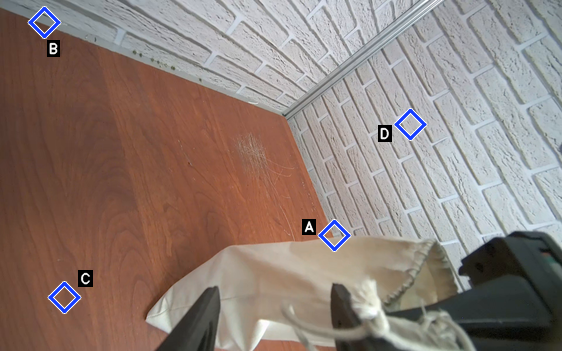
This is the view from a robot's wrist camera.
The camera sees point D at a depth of 61 centimetres.
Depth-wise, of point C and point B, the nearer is point C.
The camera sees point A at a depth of 77 centimetres.
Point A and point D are 44 centimetres apart.
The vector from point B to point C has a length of 36 centimetres.
